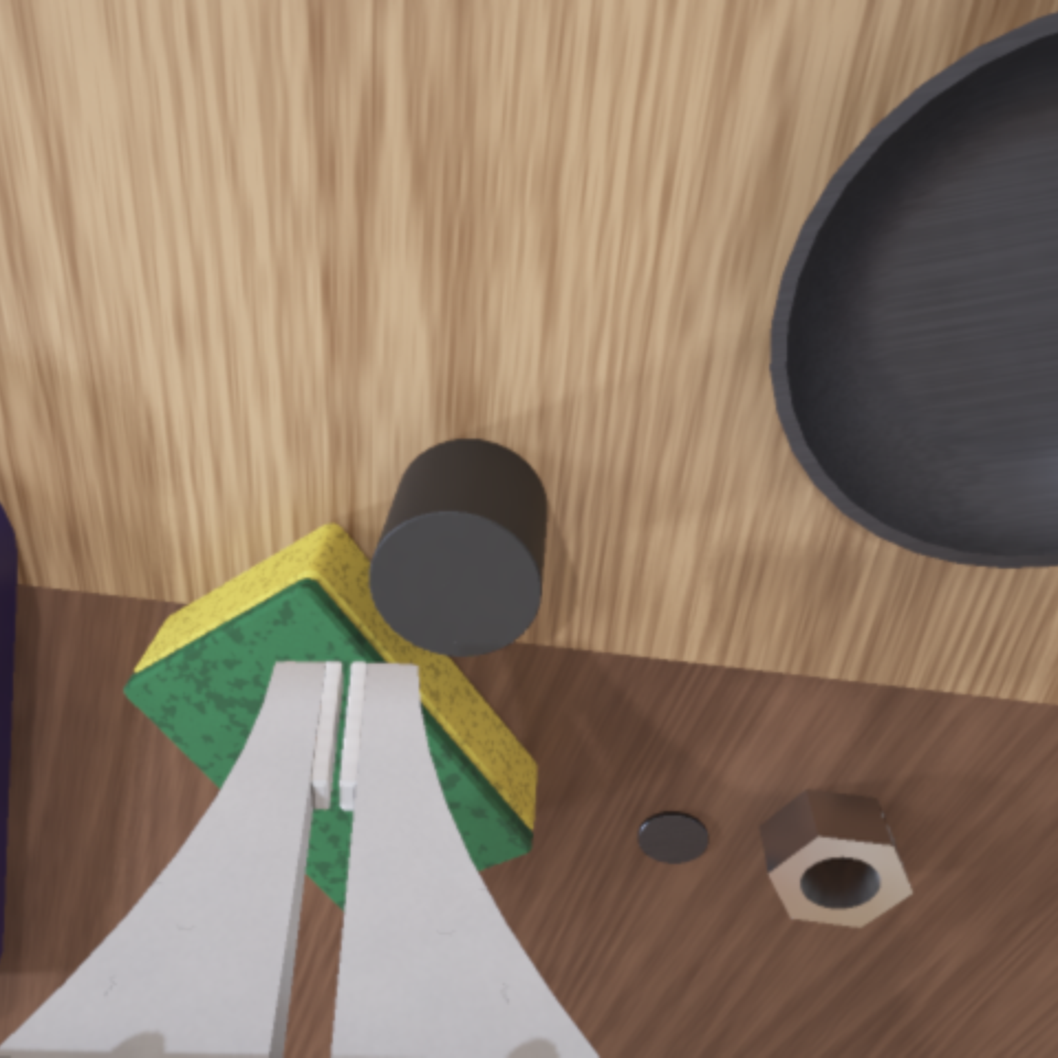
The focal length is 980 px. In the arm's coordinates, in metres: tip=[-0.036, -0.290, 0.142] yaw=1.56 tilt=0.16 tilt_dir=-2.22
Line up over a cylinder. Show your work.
Cylinder: pixel (461, 549)
Spot straight below the gripper: (445, 379)
Error right in the picture ≈ 0.009 m
Error up in the picture ≈ -0.023 m
Picture right, in the arm's axes = (cos(yaw), sin(yaw)) = (cos(1.56), sin(1.56)) = (0.011, 1.000)
Picture up, in the arm's axes = (-sin(yaw), cos(yaw)) = (-1.000, 0.011)
Move = error right × picture right + error up × picture up = 0.009 × (0.011, 1.000) + (-0.023) × (-1.000, 0.011) = (0.023, 0.009) m
New position = tip + move = (-0.036, -0.290) + (0.023, 0.009) = (-0.013, -0.281) m
Distance to move = √(0.023² + 0.009²) = 0.025 m
Lined up before moving (within 0.02 m)? 0.025 ≥ 0.02, so no
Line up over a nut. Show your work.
Nut: pixel (834, 880)
Spot straight below the gripper: (445, 379)
Error right in the picture ≈ 0.114 m
Error up in the picture ≈ -0.137 m
Picture right, in the arm's axes = (cos(yaw), sin(yaw)) = (cos(1.56), sin(1.56)) = (0.011, 1.000)
Picture up, in the arm's axes = (-sin(yaw), cos(yaw)) = (-1.000, 0.011)
Move = error right × picture right + error up × picture up = 0.114 × (0.011, 1.000) + (-0.137) × (-1.000, 0.011) = (0.138, 0.112) m
New position = tip + move = (-0.036, -0.290) + (0.138, 0.112) = (0.102, -0.178) m
Distance to move = √(0.138² + 0.112²) = 0.178 m
Lined up before moving (within 0.02 m)? 0.178 ≥ 0.02, so no
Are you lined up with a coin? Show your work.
Coin: pixel (673, 836)
Spot straight below the gripper: (445, 379)
Error right in the picture ≈ 0.070 m
Error up in the picture ≈ -0.133 m
Picture right, in the arm's axes = (cos(yaw), sin(yaw)) = (cos(1.56), sin(1.56)) = (0.011, 1.000)
Picture up, in the arm's axes = (-sin(yaw), cos(yaw)) = (-1.000, 0.011)
Move = error right × picture right + error up × picture up = 0.070 × (0.011, 1.000) + (-0.133) × (-1.000, 0.011) = (0.134, 0.069) m
New position = tip + move = (-0.036, -0.290) + (0.134, 0.069) = (0.098, -0.221) m
Distance to move = √(0.134² + 0.069²) = 0.151 m
Lined up (within 0.02 m)? 0.151 ≥ 0.02, so no
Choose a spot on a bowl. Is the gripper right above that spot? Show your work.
Bowl: pixel (979, 307)
Spot straight below the gripper: (445, 379)
Error right in the picture ≈ 0.106 m
Error up in the picture ≈ 0.025 m
Picture right, in the arm's axes = (cos(yaw), sin(yaw)) = (cos(1.56), sin(1.56)) = (0.011, 1.000)
Picture up, in the arm's axes = (-sin(yaw), cos(yaw)) = (-1.000, 0.011)
Move = error right × picture right + error up × picture up = 0.106 × (0.011, 1.000) + 0.025 × (-1.000, 0.011) = (-0.024, 0.106) m
New position = tip + move = (-0.036, -0.290) + (-0.024, 0.106) = (-0.060, -0.184) m
Distance to move = √((-0.024)² + 0.106²) = 0.109 m
Lined up (within 0.02 m)? 0.109 ≥ 0.02, so no
